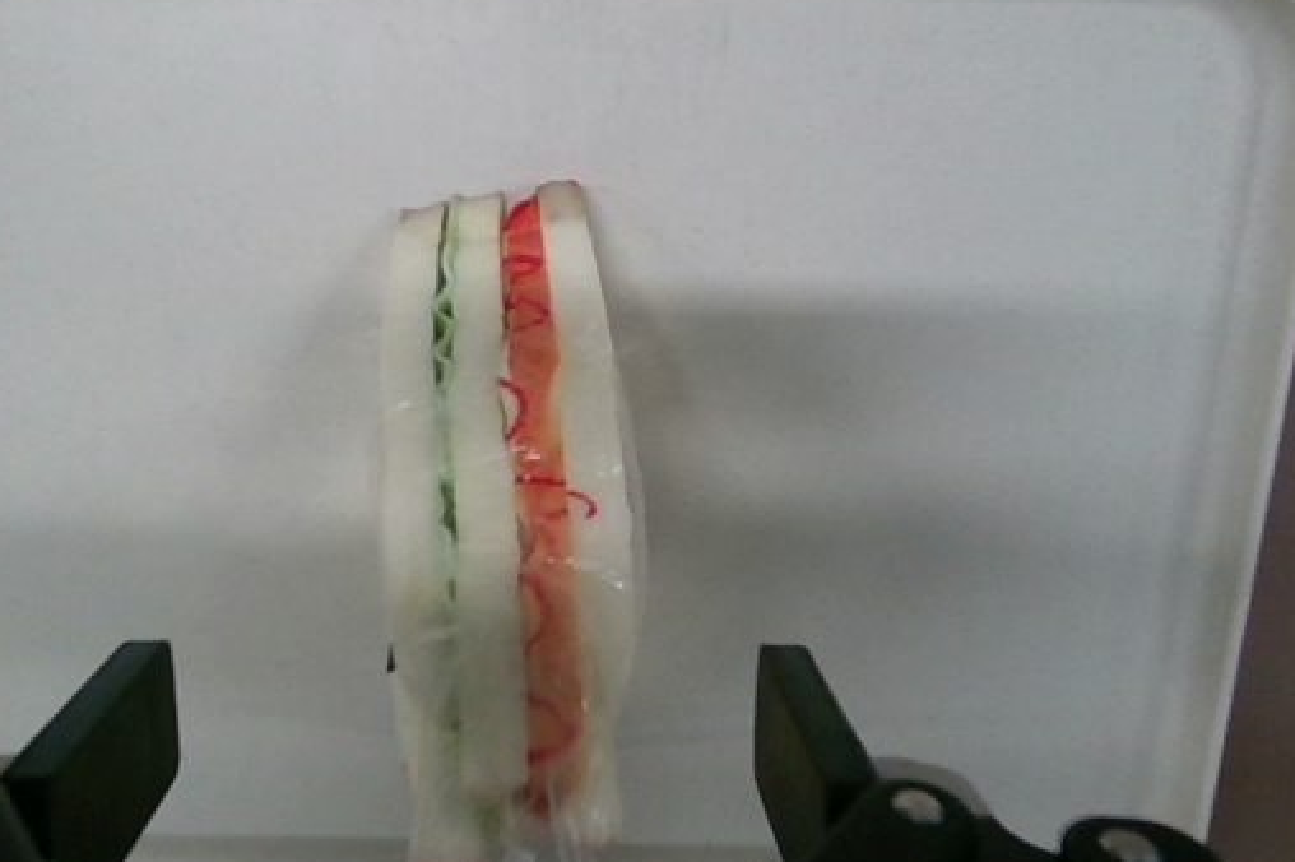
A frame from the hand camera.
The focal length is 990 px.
Prompt: Could you tell me how long the sandwich is in the real world? Answer in cm.
Response: 14.4 centimeters end to end.

Prompt: What's the sandwich's width? Answer in cm.
Response: Around 5.2 centimeters across.

Prompt: From the camera, how far is the sandwich? Answer in cm.
Response: 19.1 centimeters, roughly.

